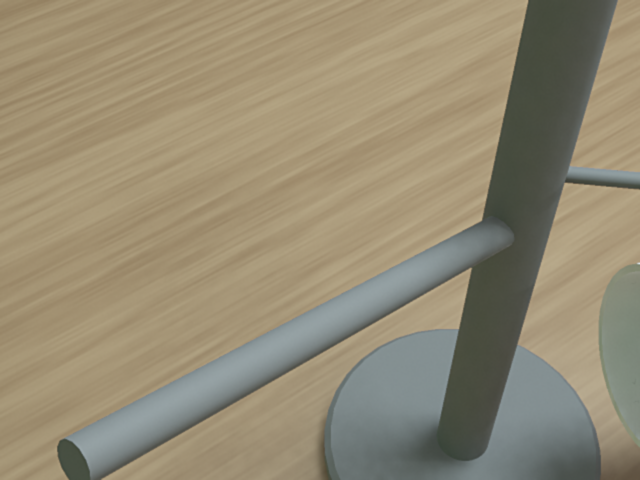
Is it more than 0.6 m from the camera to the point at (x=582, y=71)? No.
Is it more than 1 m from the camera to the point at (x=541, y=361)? No.
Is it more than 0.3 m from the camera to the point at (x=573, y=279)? Yes.
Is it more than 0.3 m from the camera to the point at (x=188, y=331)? Yes.
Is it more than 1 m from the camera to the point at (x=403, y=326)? No.
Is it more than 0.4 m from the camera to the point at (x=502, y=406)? Yes.
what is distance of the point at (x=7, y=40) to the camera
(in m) 0.702 m.
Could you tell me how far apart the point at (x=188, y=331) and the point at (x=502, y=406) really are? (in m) 0.170 m.
